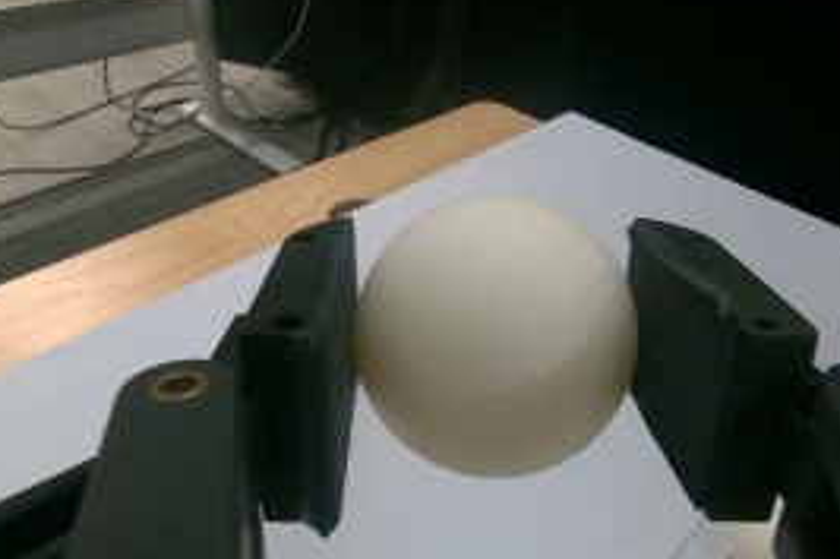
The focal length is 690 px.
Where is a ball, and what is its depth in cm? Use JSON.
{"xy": [497, 333], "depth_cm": 9.7}
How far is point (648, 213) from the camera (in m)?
0.52
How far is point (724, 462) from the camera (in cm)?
8.5
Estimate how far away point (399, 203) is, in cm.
50.6
